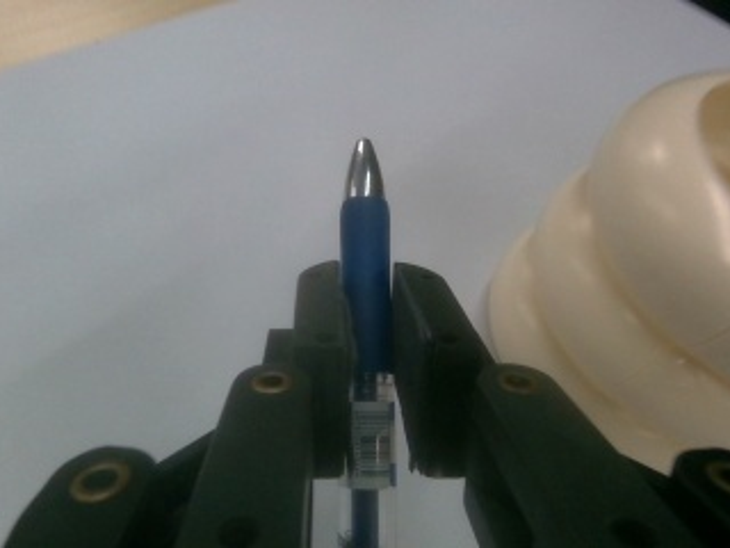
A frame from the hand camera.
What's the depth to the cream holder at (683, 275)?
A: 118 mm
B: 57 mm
A: 118 mm
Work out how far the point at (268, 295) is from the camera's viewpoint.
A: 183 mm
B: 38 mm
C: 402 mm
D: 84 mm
A: 183 mm
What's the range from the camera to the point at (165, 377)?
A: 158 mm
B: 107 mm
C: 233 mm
A: 158 mm
